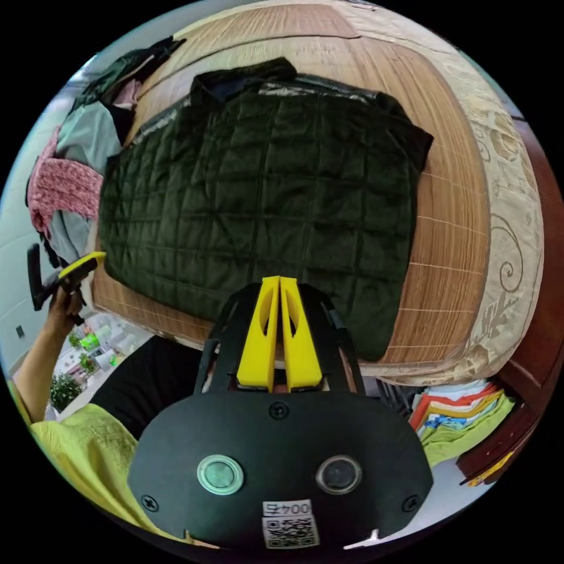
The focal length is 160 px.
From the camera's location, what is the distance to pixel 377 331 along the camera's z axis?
0.20m

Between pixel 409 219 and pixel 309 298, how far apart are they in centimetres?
17.8

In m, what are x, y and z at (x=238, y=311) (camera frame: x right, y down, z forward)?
(-0.024, 0.014, 0.087)

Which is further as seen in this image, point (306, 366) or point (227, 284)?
point (227, 284)

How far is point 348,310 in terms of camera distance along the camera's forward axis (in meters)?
0.21

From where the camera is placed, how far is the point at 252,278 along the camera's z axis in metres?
0.22

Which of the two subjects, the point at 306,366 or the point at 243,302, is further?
the point at 243,302

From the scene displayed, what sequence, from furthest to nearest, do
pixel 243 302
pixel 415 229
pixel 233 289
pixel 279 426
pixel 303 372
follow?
pixel 233 289 > pixel 415 229 > pixel 243 302 > pixel 303 372 > pixel 279 426

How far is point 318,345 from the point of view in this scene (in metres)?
0.07

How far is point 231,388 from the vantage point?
5.6cm

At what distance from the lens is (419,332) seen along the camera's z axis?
0.596ft

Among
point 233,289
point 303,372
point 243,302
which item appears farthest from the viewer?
point 233,289

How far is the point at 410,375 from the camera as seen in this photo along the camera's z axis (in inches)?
8.06

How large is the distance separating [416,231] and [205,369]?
0.804 ft

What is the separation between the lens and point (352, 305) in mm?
205

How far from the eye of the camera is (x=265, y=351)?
0.224 feet

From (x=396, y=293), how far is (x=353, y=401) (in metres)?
0.19

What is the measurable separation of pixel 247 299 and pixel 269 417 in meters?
0.06

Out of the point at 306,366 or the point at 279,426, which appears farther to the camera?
the point at 306,366

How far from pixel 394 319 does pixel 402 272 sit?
6.3 centimetres

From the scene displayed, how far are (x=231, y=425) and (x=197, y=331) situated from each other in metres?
0.27

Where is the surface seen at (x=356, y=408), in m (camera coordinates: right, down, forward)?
(0.025, 0.042, 0.042)

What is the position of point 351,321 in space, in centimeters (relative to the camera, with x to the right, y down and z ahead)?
(9.4, 4.9, 20.6)
